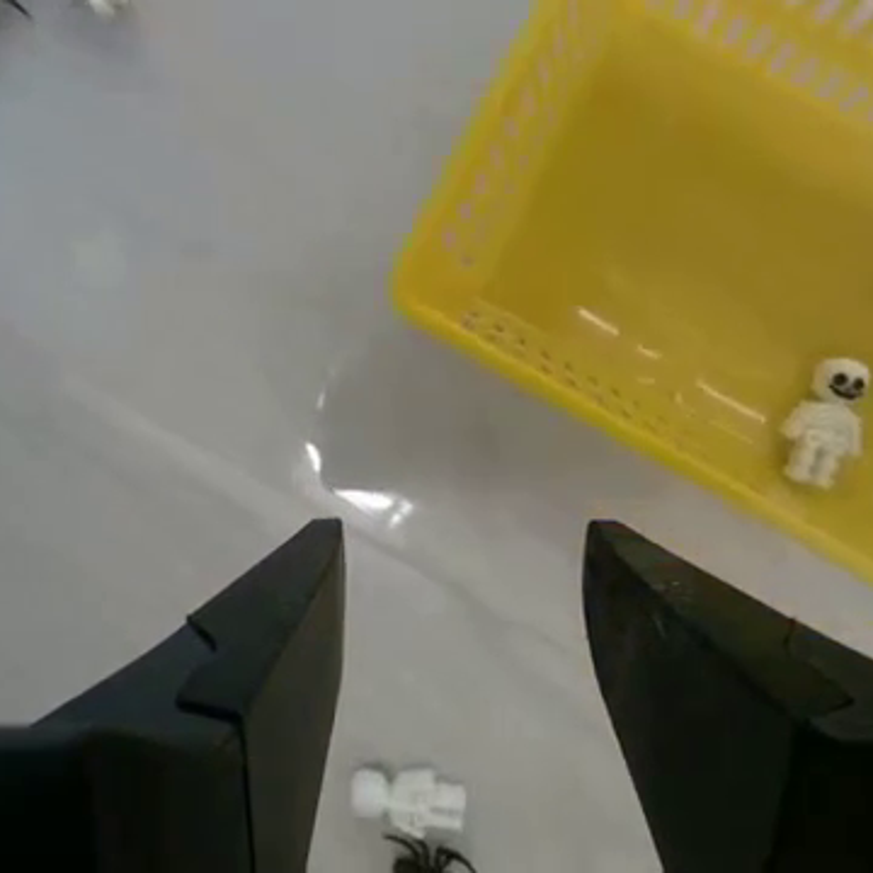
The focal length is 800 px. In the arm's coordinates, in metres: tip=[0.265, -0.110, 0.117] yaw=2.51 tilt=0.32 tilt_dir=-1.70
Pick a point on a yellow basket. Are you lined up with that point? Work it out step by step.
Yellow basket: pixel (801, 314)
Where the gripper would land: (514, 465)
Error right in the image ≈ 0.078 m
Error up in the image ≈ 0.044 m
Image right, in the arm's axes = (cos(yaw), sin(yaw)) = (cos(2.51), sin(2.51)) = (-0.807, 0.590)
Image up, in the arm's axes = (-sin(yaw), cos(yaw)) = (-0.590, -0.807)
Move = error right × image right + error up × image up = 0.078 × (-0.807, 0.590) + 0.044 × (-0.590, -0.807) = (-0.089, 0.011) m
Goal = tip + move = (0.265, -0.110) + (-0.089, 0.011) = (0.176, -0.099) m
Length of the move = √((-0.089)² + 0.011²) = 0.090 m
Lined up (within 0.02 m)? 0.090 ≥ 0.02, so no
